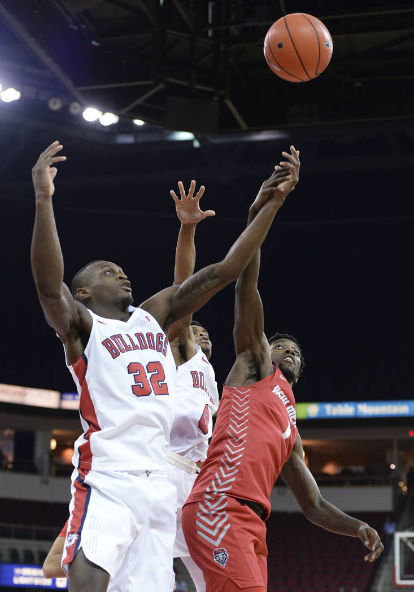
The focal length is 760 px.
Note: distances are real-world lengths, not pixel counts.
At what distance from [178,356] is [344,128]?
1235cm

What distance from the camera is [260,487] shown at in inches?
151

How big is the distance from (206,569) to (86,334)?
129cm

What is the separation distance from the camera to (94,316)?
3.55m

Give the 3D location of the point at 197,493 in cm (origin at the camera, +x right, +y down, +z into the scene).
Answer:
(-5, 100, 386)

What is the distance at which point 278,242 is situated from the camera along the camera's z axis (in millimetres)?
21141

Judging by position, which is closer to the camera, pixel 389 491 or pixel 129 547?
pixel 129 547

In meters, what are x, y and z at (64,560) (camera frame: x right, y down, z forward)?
(-0.58, 1.07, 3.08)

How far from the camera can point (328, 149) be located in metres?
18.2

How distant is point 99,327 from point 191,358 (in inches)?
63.0

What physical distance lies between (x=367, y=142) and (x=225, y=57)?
835 centimetres

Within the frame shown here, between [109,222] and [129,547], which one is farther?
[109,222]

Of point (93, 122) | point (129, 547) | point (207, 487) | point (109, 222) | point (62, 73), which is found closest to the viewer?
point (129, 547)

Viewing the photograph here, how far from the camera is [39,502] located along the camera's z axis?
21984 mm

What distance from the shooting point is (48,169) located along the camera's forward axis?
3.44 metres

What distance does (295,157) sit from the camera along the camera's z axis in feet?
12.9

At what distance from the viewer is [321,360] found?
21578mm

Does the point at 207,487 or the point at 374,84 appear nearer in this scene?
the point at 207,487

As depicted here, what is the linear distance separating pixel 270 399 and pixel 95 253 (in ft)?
57.5

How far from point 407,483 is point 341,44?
49.1 ft

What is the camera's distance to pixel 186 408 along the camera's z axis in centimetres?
473

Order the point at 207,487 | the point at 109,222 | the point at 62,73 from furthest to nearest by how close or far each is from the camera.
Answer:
the point at 109,222
the point at 62,73
the point at 207,487

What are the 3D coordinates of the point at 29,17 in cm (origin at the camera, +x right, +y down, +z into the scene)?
(-208, -327, 892)
